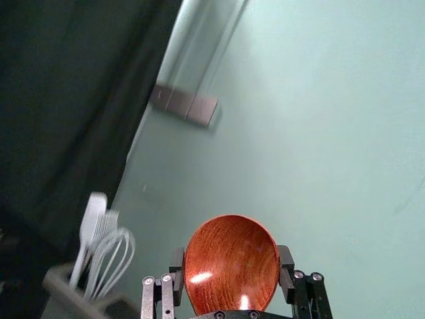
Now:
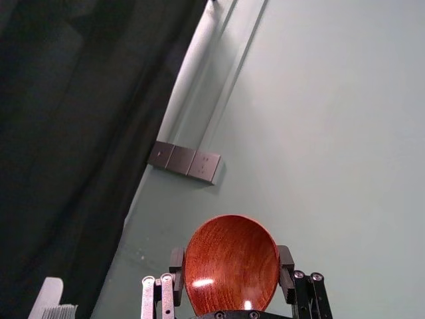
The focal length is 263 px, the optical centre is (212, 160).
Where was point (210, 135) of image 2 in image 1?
[209, 80]
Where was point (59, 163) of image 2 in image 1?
[65, 101]
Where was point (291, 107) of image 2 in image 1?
[288, 57]
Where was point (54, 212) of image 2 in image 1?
[64, 147]
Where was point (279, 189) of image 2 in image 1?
[269, 134]
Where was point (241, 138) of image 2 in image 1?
[238, 85]
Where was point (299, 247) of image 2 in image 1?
[281, 185]
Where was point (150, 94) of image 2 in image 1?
[150, 33]
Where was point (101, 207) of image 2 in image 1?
[106, 143]
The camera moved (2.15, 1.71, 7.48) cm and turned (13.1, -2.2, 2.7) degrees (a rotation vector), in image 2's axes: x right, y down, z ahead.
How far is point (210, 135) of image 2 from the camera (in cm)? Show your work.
Same point in image 1: (209, 80)
Lens distortion: small
Corrected for the turn = (209, 80) rotated by (-13.1, 2.2, -2.7) degrees = (217, 142)
Parallax in x = 217 - 210 = 7 px, too small to triangulate
Estimated depth ≈ 86.5 cm
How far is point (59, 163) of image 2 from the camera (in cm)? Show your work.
Same point in image 1: (65, 101)
Lens distortion: small
Corrected for the turn = (65, 101) rotated by (-13.1, 2.2, -2.7) degrees = (80, 169)
Parallax in x = 80 - 59 = 21 px
Pixels from centre = 80 - 212 = -132 px
Depth = (focal length × move right - pixels from centre × move ahead) / parallax = (263 × 2.15 - (-132) × 7.48) / 21 = (565.45 - (-987.36)) / 21 = 1552.81 / 21 = 73.9 cm
